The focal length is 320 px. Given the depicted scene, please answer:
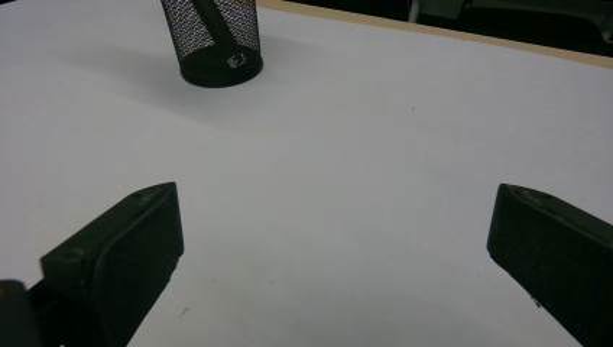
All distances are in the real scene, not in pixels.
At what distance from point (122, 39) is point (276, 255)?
349 mm

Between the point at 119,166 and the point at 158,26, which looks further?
the point at 158,26

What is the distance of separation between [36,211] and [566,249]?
0.26m

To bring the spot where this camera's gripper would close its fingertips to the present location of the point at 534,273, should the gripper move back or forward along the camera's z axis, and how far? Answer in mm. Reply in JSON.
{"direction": "back", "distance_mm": 39}

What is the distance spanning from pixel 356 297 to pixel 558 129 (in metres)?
0.22

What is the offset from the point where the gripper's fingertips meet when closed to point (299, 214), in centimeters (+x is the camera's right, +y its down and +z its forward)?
(-1.2, 1.9, 7.9)

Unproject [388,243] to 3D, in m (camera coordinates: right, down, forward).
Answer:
(0.046, 0.040, 0.176)

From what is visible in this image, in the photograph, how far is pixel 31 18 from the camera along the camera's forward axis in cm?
41.3

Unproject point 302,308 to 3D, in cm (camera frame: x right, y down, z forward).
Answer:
(-0.1, 6.6, 15.1)

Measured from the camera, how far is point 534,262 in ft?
0.24

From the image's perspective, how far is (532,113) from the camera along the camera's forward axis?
26.5cm

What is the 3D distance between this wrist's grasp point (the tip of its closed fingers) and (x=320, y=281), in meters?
0.07

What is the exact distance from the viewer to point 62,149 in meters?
0.23

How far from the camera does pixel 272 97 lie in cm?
28.2

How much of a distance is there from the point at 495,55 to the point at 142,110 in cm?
36.1

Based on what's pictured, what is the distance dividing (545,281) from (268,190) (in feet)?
0.51

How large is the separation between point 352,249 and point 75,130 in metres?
0.23

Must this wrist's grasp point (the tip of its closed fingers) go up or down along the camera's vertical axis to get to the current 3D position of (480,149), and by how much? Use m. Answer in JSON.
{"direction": "up", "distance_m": 0.024}

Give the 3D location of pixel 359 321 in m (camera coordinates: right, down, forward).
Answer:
(0.025, 0.070, 0.147)

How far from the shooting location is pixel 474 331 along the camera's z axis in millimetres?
143

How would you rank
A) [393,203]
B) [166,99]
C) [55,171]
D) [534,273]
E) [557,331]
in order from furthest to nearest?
[166,99], [55,171], [393,203], [557,331], [534,273]

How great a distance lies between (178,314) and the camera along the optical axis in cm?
14.9

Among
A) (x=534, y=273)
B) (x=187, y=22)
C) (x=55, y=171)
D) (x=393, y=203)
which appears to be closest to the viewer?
(x=534, y=273)

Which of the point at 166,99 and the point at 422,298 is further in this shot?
the point at 166,99

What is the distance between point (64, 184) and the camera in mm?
208

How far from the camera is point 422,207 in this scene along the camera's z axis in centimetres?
19.4
